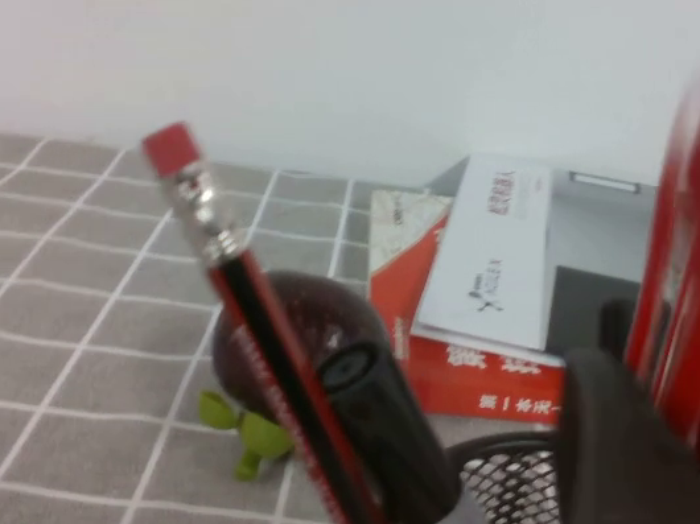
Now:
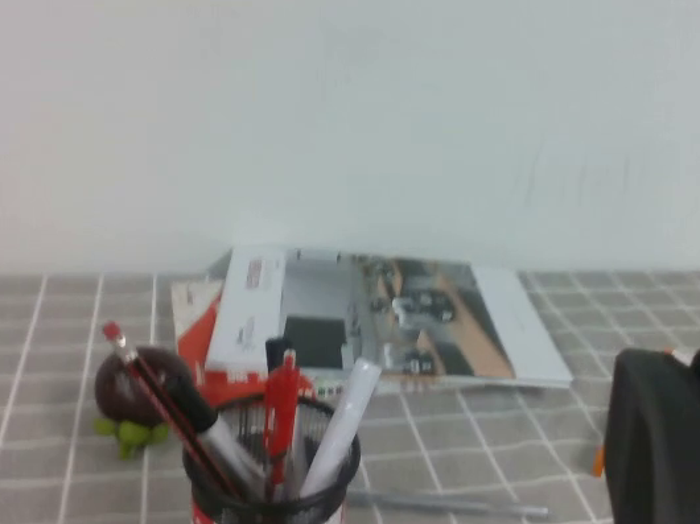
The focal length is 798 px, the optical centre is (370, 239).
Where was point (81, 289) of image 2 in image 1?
[243, 184]
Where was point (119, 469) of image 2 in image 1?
[232, 500]
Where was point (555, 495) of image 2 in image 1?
out of view
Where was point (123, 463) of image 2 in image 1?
[242, 488]
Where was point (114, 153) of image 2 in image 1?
out of view
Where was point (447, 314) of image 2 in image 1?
out of view
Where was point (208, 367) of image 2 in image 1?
[416, 330]
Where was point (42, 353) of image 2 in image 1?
[164, 265]
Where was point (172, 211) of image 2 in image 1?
[386, 81]
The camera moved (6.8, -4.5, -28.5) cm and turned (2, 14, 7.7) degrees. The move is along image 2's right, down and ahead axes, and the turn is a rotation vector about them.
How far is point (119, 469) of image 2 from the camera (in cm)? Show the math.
In image 1: (232, 500)
Lens distortion: small
Corrected for the turn = (232, 500) rotated by (-2, -14, -7.7) degrees = (58, 583)
Parallax in y = 583 − 469 = 114 px
Pixels from centre = 583 − 239 = 344 px
Depth = (focal length × move down − pixels from centre × move ahead) / parallax = (798 × (-4.5) − 344 × (-28.5)) / 114 = (-3591 − (-9804)) / 114 = 6213 / 114 = 54.5 cm
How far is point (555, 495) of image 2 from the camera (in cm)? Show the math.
In image 1: out of view, so can't triangulate
Estimated depth ≈ 55.8 cm
